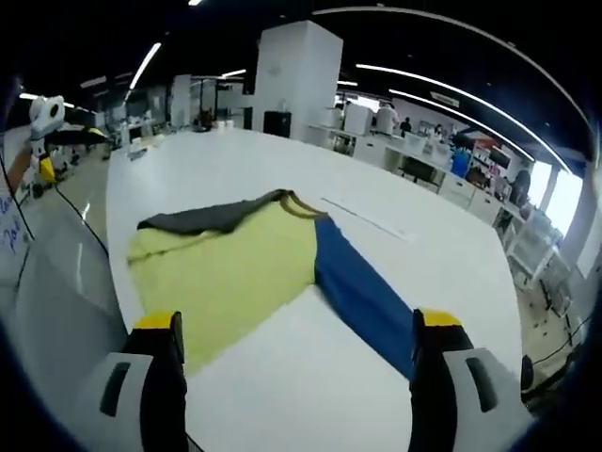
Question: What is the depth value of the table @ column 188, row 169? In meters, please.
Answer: approx. 0.681 m

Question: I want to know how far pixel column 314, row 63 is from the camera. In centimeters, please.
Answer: approx. 230.0 cm

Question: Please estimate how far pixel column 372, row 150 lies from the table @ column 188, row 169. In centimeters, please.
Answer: approx. 214.6 cm

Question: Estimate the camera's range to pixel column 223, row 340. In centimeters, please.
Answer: approx. 21.5 cm

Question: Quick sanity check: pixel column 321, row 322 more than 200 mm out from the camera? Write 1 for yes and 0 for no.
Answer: 1

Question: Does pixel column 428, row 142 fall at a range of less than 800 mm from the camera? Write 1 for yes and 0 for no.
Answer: 0

